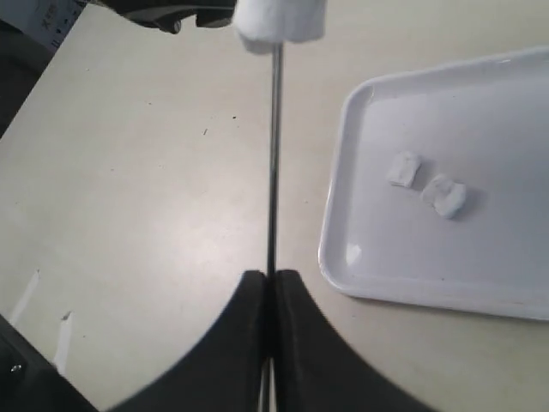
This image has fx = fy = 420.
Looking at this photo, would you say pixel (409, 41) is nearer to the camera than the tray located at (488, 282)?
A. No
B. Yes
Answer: A
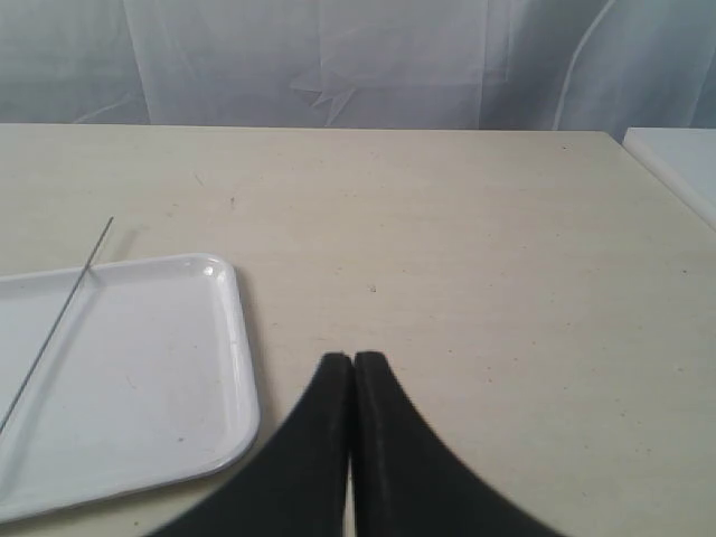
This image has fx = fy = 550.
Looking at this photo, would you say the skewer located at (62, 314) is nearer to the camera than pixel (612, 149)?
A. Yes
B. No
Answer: A
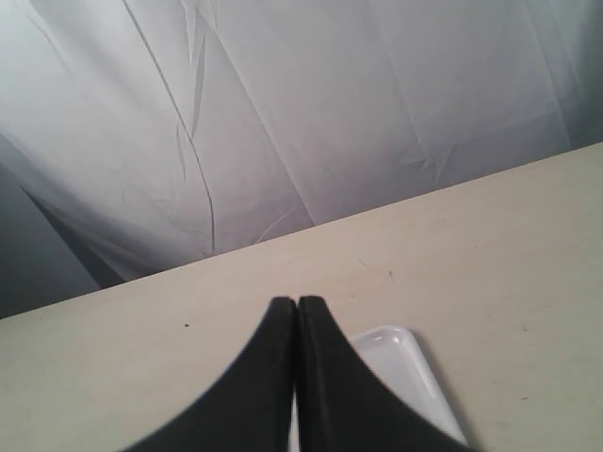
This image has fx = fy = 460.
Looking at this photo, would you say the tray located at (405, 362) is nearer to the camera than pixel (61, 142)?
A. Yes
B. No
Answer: A
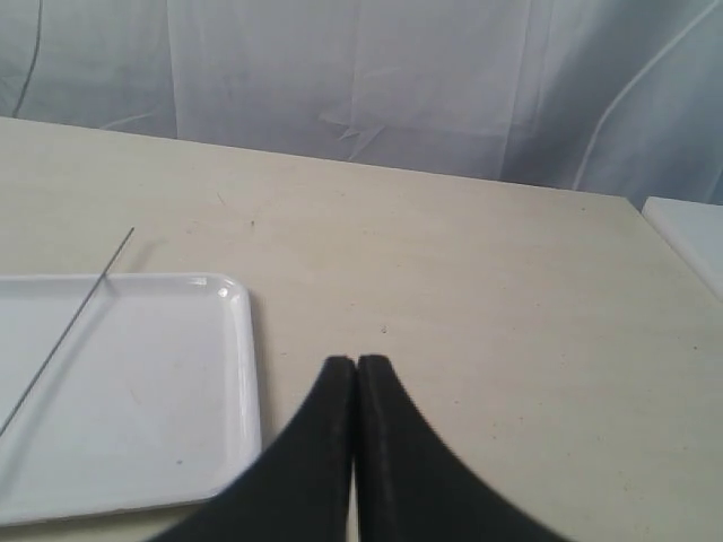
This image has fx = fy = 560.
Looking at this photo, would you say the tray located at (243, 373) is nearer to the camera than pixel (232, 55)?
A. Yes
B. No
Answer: A
